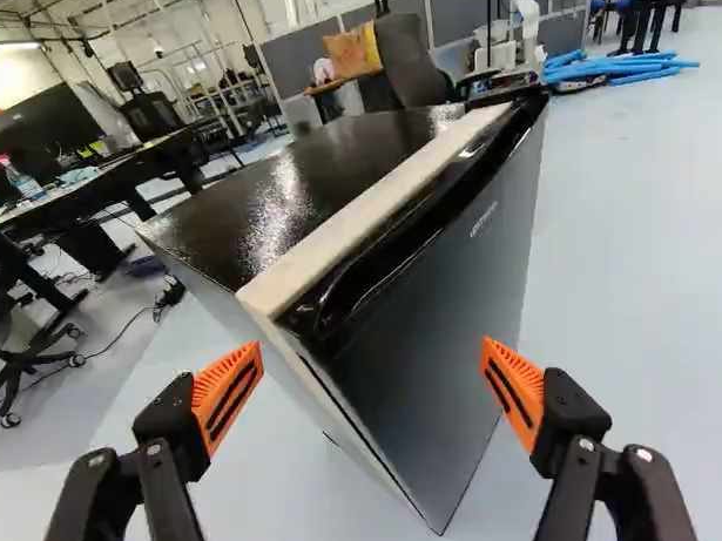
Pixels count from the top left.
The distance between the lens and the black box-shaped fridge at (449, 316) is 11.9 inches.
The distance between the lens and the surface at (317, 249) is 8.8 inches.
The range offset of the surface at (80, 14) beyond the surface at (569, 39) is 52.1 inches.
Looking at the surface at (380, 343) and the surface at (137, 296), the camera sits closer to the surface at (380, 343).
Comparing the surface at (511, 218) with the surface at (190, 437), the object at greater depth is the surface at (511, 218).
